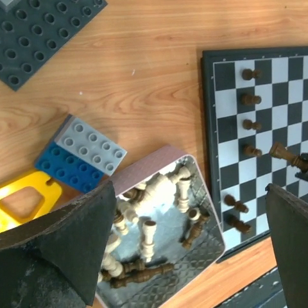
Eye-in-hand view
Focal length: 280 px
Input: is the gripper right of the dark grey studded baseplate at pixel (12, 32)
Output: Yes.
Input: Given the gripper's current pointing direction, how far ahead of the fingertips is the tin at pixel (208, 247)? Reply in plain English.
Output: Along where the gripper points, the separation between its tips and the tin at pixel (208, 247) is 75 millimetres.
Input: How far across, left or right, is the tin at pixel (208, 247) from the jaws? Reply in plain English.
Output: The horizontal offset in the image from the tool tip to the tin at pixel (208, 247) is 25 millimetres to the right.
Input: How far does the dark grey studded baseplate at pixel (12, 32) lie from the point of view of this shot? Reply in plain English.
Output: The dark grey studded baseplate at pixel (12, 32) has a depth from the camera of 247 millimetres.
